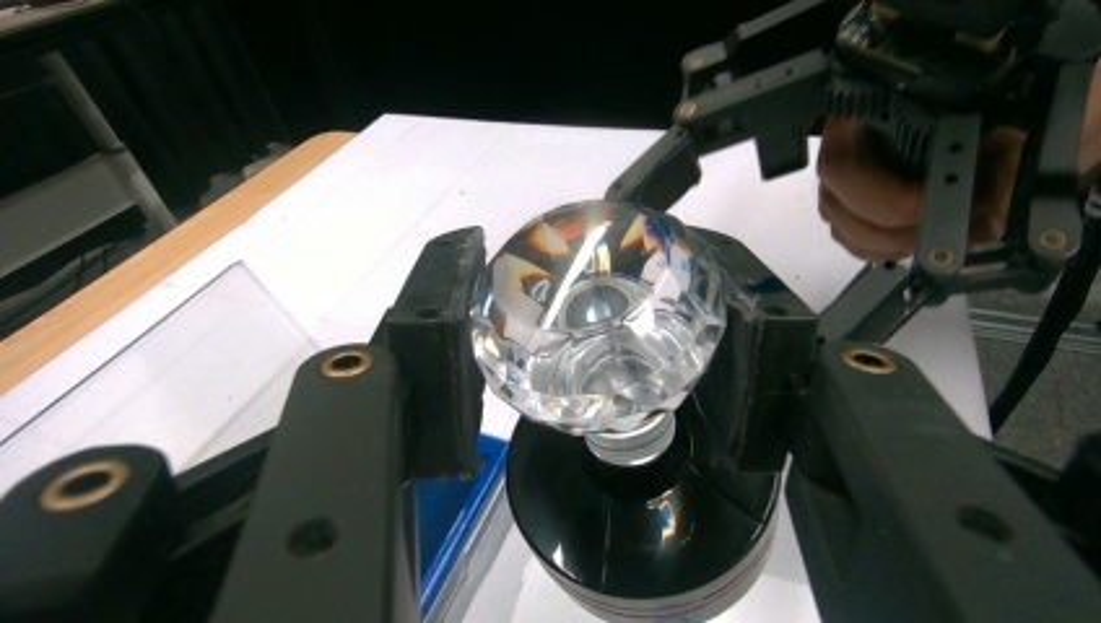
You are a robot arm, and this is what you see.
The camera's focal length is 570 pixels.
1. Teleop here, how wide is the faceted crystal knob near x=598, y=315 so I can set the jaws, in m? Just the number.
0.039
